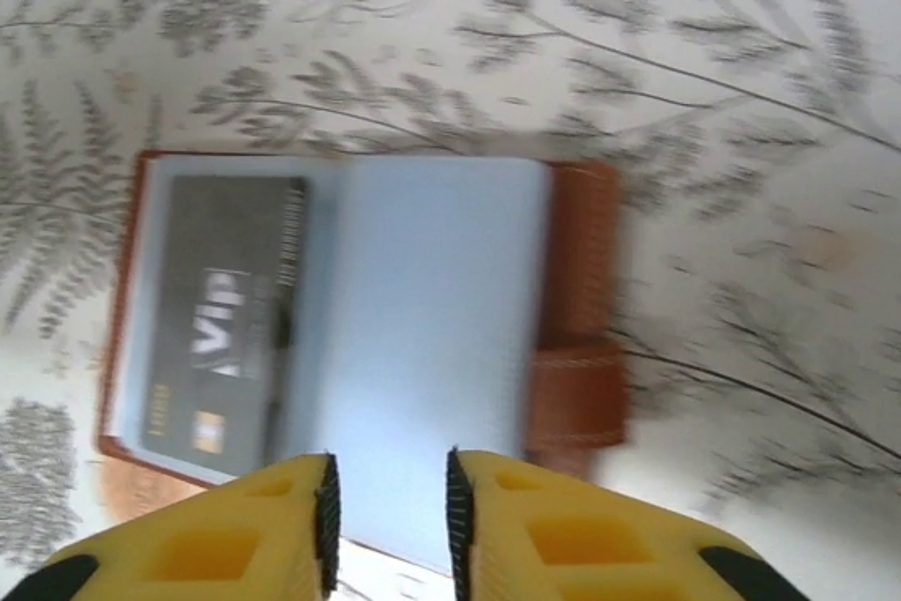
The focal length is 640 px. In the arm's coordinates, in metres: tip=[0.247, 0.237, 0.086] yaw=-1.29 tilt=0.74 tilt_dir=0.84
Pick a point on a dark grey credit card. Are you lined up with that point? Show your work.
Dark grey credit card: pixel (211, 330)
Where the gripper would land if it went straight down: (500, 433)
Error right in the picture ≈ -0.087 m
Error up in the picture ≈ 0.025 m
Picture right, in the arm's axes = (cos(yaw), sin(yaw)) = (cos(-1.29), sin(-1.29)) = (0.277, -0.961)
Picture up, in the arm's axes = (-sin(yaw), cos(yaw)) = (0.961, 0.277)
Move = error right · picture right + error up · picture up = -0.087 · (0.277, -0.961) + 0.025 · (0.961, 0.277) = (0.000, 0.091) m
Target = tip + move = (0.247, 0.237) + (0.000, 0.091) = (0.247, 0.328) m
Length of the move = √(0.000² + 0.091²) = 0.091 m
Lined up (within 0.02 m)? 0.091 ≥ 0.02, so no
